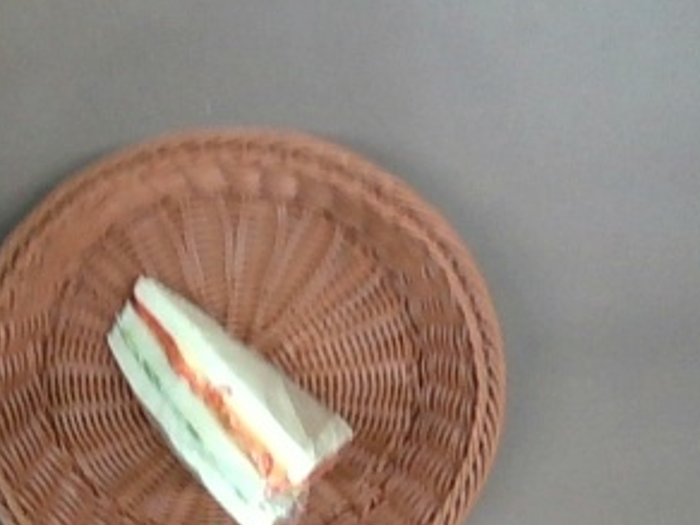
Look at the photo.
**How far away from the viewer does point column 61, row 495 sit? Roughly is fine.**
Point column 61, row 495 is at a depth of 52 centimetres.

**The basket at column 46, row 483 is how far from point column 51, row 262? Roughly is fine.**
Measured in 3D, the distance from point column 51, row 262 to the basket at column 46, row 483 is 13 centimetres.

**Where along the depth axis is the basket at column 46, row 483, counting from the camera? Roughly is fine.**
Looking through the camera, the basket at column 46, row 483 is about 52 centimetres away.

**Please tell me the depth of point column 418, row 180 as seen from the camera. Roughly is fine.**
The distance between the lens and point column 418, row 180 is 53 centimetres.

